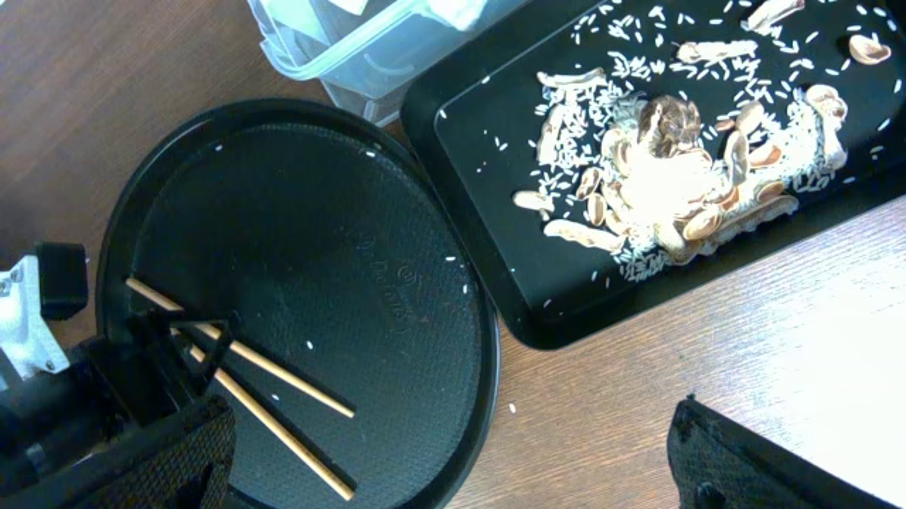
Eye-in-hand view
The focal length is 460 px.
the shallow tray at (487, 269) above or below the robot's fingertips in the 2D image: Above
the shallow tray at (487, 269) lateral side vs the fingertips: Right
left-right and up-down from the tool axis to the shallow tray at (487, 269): 2.4 centimetres right and 6.5 centimetres down
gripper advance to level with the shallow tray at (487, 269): 20.1 centimetres
